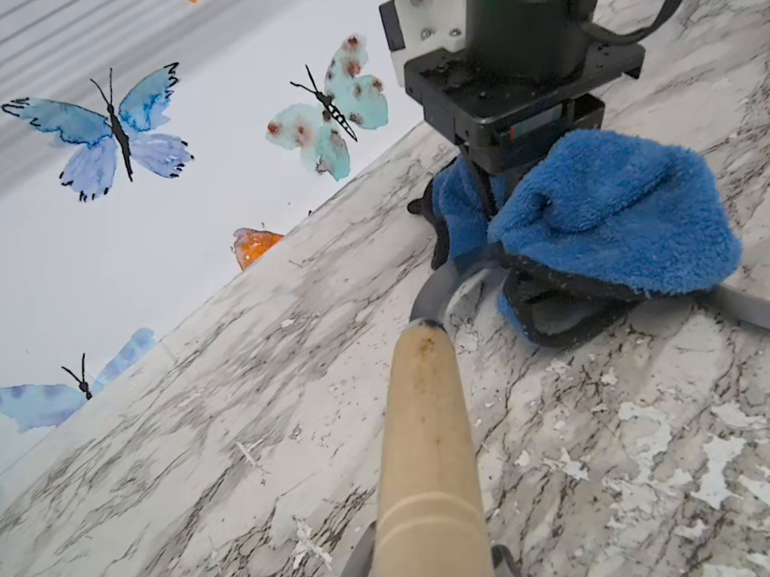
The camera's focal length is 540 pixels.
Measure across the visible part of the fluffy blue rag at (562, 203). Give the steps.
Real span ≈ 15.2 cm
Opposite edges: (438, 175), (739, 244)
Apparent span = √((739 - 438)² + (244 - 175)²) = 309 px
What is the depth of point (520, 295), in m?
0.26
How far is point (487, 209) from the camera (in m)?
0.29
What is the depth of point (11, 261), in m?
0.46
